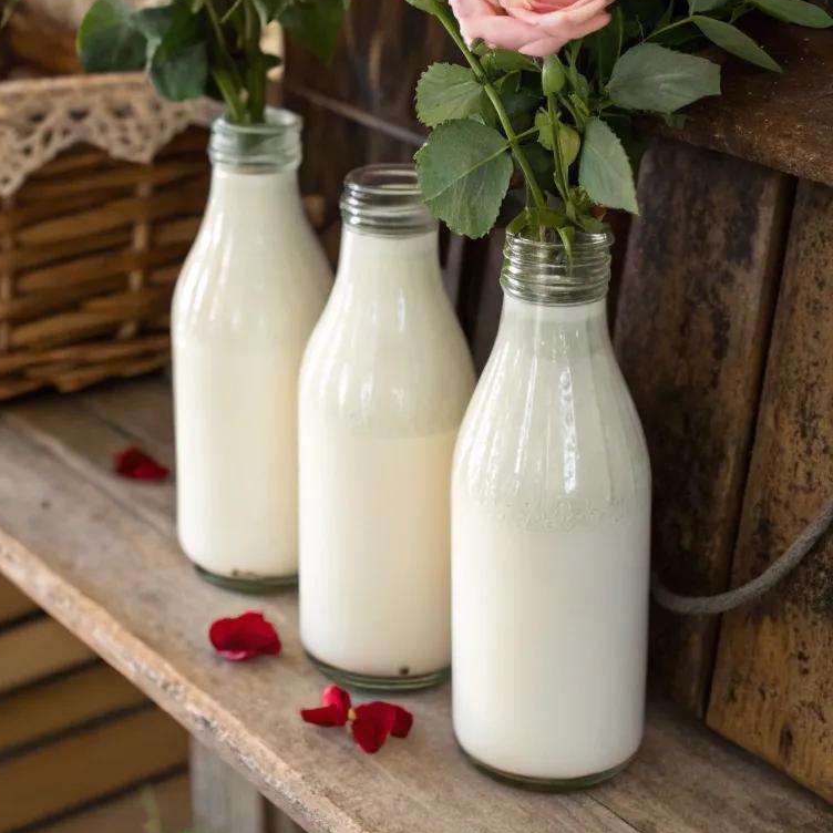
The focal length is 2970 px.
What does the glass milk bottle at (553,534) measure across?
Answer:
3 inches
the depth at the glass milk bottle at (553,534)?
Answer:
43 inches
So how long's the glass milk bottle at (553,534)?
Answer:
8 inches
